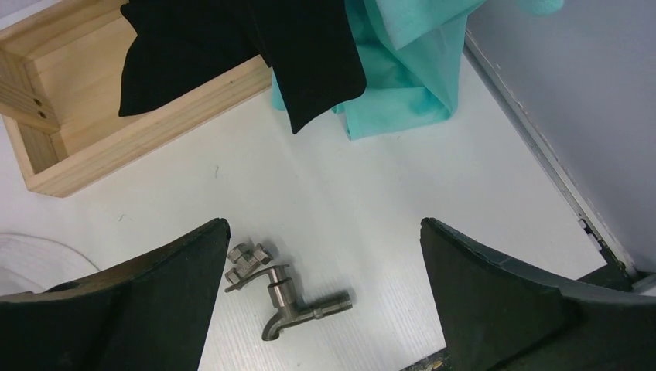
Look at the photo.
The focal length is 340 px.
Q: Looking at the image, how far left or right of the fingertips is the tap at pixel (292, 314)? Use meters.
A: left 0.035 m
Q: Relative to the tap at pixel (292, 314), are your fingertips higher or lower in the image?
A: higher
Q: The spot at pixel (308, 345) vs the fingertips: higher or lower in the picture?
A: lower
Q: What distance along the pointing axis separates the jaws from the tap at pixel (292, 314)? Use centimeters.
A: 4.1 cm
